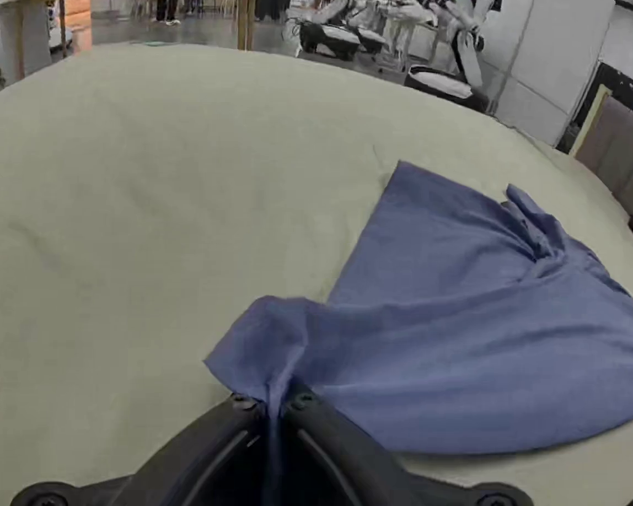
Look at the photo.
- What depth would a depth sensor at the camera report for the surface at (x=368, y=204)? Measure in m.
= 0.347
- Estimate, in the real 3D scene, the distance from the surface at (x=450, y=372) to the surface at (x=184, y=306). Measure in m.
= 0.185
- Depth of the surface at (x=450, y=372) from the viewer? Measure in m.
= 0.183
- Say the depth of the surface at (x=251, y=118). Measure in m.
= 0.452
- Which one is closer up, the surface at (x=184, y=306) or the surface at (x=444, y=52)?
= surface at (x=184, y=306)
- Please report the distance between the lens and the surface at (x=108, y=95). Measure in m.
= 0.450
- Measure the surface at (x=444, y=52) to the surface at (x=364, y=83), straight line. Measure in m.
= 3.971
